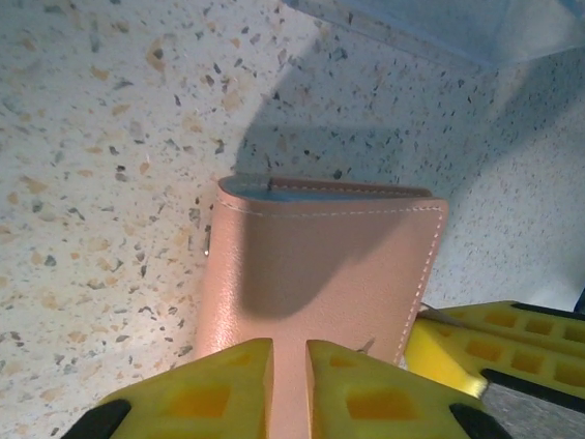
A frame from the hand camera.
Camera-to-point (170, 262) range?
[A] 10 cm
[B] 6 cm
[A]
Guess how far the card holder at pixel (325, 265) is from the lens.
[A] 10 cm
[B] 7 cm
[A]
Is point (411, 414) nearer the camera than point (181, 225) is?
[A] Yes
[B] No
[A]
quick check: point (531, 335) or point (195, 152) closer to cam?
[A] point (195, 152)
[B] point (531, 335)
[A]
depth from camera for point (207, 319)
[A] 21 cm
[B] 10 cm
[B]
